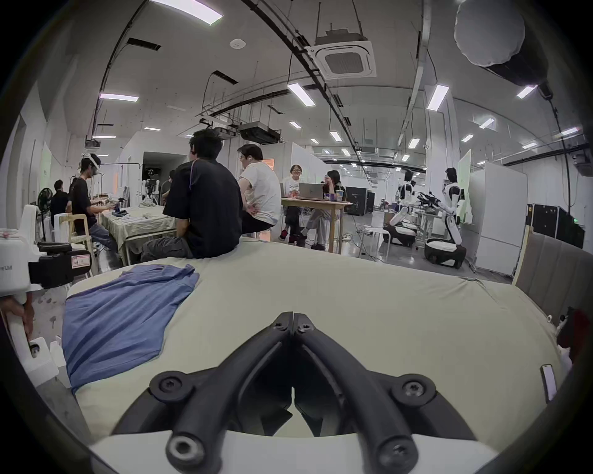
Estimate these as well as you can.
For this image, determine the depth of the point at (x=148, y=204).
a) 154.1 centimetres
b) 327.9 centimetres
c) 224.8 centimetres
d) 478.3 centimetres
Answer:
c
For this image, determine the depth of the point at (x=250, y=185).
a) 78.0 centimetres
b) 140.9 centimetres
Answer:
b
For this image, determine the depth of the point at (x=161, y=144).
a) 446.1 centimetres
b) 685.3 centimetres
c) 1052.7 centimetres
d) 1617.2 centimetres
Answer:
a
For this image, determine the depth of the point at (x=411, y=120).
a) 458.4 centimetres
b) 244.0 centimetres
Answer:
a
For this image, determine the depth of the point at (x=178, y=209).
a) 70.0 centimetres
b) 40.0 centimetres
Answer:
a
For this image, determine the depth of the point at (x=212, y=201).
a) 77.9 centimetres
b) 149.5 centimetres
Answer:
a
